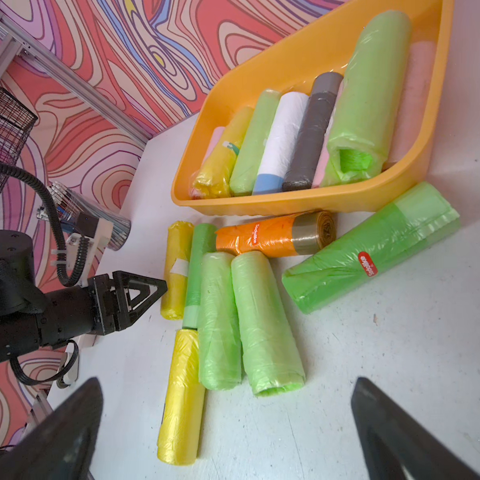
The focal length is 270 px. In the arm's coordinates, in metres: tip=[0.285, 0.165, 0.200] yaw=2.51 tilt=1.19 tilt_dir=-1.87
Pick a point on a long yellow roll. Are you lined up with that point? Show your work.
Long yellow roll: pixel (184, 401)
Where the gripper would land if lowered vertically: (378, 422)
Error right in the picture ≈ -0.197 m
Error up in the picture ≈ 0.023 m
Picture right, in the arm's axes = (cos(yaw), sin(yaw)) = (cos(2.51), sin(2.51)) = (-0.807, 0.590)
Picture up, in the arm's axes = (-sin(yaw), cos(yaw)) = (-0.590, -0.807)
Move = error right × picture right + error up × picture up = -0.197 × (-0.807, 0.590) + 0.023 × (-0.590, -0.807) = (0.145, -0.135) m
New position = tip + move = (0.285, 0.165) + (0.145, -0.135) = (0.430, 0.030) m
Length of the move = √(0.145² + (-0.135)²) = 0.198 m
Lined up (within 0.02 m)? 0.198 ≥ 0.02, so no
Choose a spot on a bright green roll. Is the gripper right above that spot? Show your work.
Bright green roll: pixel (416, 221)
Where the gripper would land if lowered vertically: (378, 422)
Error right in the picture ≈ 0.078 m
Error up in the picture ≈ 0.124 m
Picture right, in the arm's axes = (cos(yaw), sin(yaw)) = (cos(2.51), sin(2.51)) = (-0.807, 0.590)
Picture up, in the arm's axes = (-sin(yaw), cos(yaw)) = (-0.590, -0.807)
Move = error right × picture right + error up × picture up = 0.078 × (-0.807, 0.590) + 0.124 × (-0.590, -0.807) = (-0.136, -0.054) m
New position = tip + move = (0.285, 0.165) + (-0.136, -0.054) = (0.149, 0.111) m
Length of the move = √((-0.136)² + (-0.054)²) = 0.146 m
Lined up (within 0.02 m)? 0.146 ≥ 0.02, so no
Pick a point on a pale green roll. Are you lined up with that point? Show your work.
Pale green roll: pixel (251, 154)
Where the gripper would land if lowered vertically: (378, 422)
Error right in the picture ≈ -0.066 m
Error up in the picture ≈ 0.302 m
Picture right, in the arm's axes = (cos(yaw), sin(yaw)) = (cos(2.51), sin(2.51)) = (-0.807, 0.590)
Picture up, in the arm's axes = (-sin(yaw), cos(yaw)) = (-0.590, -0.807)
Move = error right × picture right + error up × picture up = -0.066 × (-0.807, 0.590) + 0.302 × (-0.590, -0.807) = (-0.125, -0.283) m
New position = tip + move = (0.285, 0.165) + (-0.125, -0.283) = (0.160, -0.118) m
Length of the move = √((-0.125)² + (-0.283)²) = 0.309 m
Lined up (within 0.02 m)? 0.309 ≥ 0.02, so no
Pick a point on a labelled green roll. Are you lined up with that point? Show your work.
Labelled green roll: pixel (219, 321)
Where the gripper would land if lowered vertically: (378, 422)
Error right in the picture ≈ -0.130 m
Error up in the picture ≈ 0.092 m
Picture right, in the arm's axes = (cos(yaw), sin(yaw)) = (cos(2.51), sin(2.51)) = (-0.807, 0.590)
Picture up, in the arm's axes = (-sin(yaw), cos(yaw)) = (-0.590, -0.807)
Move = error right × picture right + error up × picture up = -0.130 × (-0.807, 0.590) + 0.092 × (-0.590, -0.807) = (0.051, -0.151) m
New position = tip + move = (0.285, 0.165) + (0.051, -0.151) = (0.336, 0.014) m
Length of the move = √(0.051² + (-0.151)²) = 0.159 m
Lined up (within 0.02 m)? 0.159 ≥ 0.02, so no
